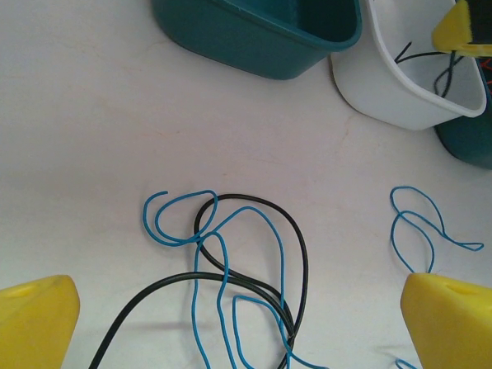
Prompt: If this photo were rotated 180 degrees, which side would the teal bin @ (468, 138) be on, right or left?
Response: left

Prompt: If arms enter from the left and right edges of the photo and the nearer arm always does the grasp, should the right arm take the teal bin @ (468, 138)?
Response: yes

